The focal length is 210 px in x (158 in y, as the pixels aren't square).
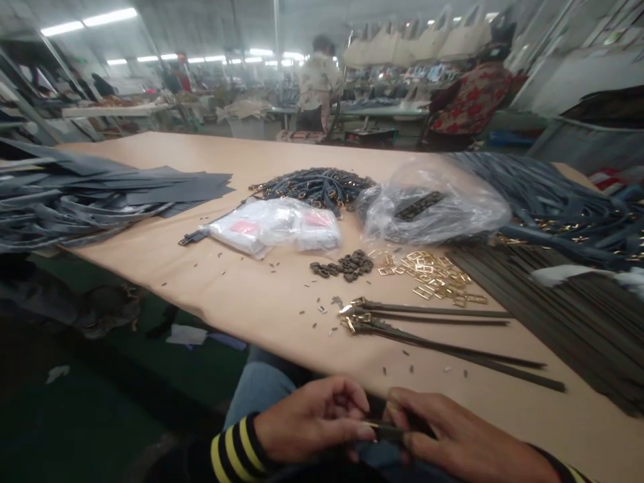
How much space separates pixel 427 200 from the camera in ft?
1.930

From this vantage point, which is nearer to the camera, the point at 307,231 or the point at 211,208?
the point at 307,231

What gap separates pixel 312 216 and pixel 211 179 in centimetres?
54.3

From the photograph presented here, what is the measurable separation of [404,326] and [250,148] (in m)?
1.988

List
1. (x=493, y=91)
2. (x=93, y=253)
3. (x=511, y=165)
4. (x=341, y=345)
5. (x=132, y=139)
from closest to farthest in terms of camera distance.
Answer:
(x=341, y=345)
(x=93, y=253)
(x=511, y=165)
(x=132, y=139)
(x=493, y=91)

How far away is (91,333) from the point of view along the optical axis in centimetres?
87.3

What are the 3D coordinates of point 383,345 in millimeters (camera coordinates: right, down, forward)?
(86, 202, 327)

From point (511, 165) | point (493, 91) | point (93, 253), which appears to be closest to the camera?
point (93, 253)

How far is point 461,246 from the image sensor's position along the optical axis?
52.8cm

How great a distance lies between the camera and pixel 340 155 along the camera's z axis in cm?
162.3

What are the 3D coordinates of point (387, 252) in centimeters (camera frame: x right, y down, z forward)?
(13.7, 3.2, 48.9)

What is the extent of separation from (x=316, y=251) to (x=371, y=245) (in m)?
0.119

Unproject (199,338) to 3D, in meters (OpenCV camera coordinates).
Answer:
(-0.579, 0.605, 0.911)

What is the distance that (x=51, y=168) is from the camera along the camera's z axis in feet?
1.549

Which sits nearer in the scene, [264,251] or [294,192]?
[264,251]

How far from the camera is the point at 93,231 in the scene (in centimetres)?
46.5

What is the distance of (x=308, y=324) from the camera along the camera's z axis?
0.343 m

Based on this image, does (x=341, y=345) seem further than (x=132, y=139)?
No

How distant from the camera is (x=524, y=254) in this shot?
49.0cm

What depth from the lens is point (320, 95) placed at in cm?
229.2

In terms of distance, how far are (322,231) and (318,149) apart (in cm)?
146.9

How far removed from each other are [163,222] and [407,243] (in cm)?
64.2

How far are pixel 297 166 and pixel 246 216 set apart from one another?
139.4 centimetres
